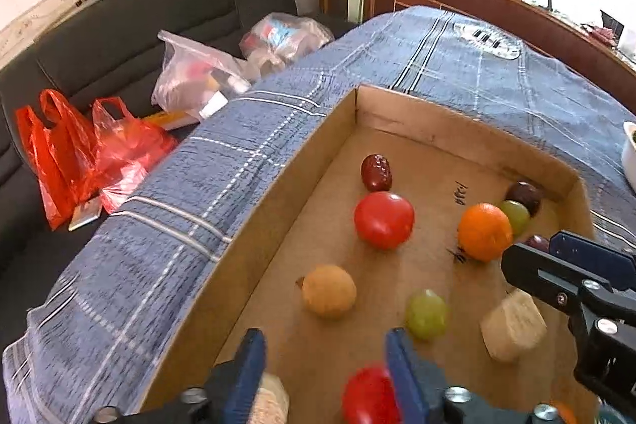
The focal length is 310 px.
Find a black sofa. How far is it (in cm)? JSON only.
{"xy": [104, 41], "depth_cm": 55.3}
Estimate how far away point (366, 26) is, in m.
0.374
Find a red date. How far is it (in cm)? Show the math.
Pixel: (375, 172)
Edge pixels: (360, 174), (391, 171)
Size in the image = √((391 - 360)² + (174 - 171)²) = 31 px
True size ≈ 2.1 cm
Distance from the camera = focal length · true size / size in the image = 310 · 2.1 / 31 = 21.0 cm
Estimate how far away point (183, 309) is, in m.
0.161
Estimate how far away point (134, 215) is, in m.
0.187
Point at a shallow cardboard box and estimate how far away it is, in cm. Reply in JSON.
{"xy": [289, 167], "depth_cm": 17.3}
